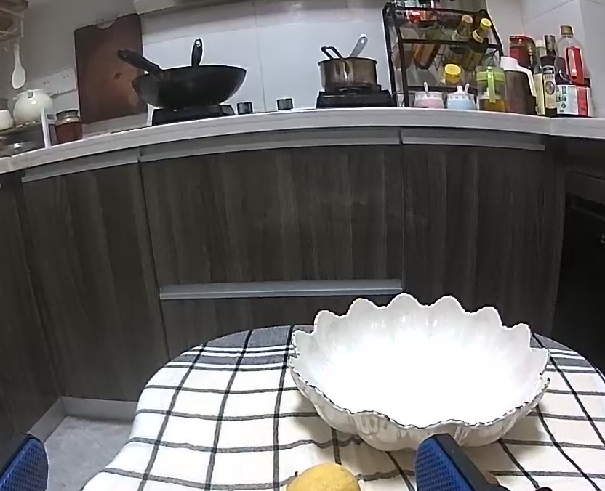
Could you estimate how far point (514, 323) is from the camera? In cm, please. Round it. about 104 centimetres
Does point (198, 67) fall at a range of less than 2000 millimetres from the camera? yes
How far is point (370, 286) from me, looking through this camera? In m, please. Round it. about 1.04 metres
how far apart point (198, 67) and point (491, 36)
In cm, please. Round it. about 90 centimetres
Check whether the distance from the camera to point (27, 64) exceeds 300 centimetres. no
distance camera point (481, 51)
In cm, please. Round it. about 126 centimetres
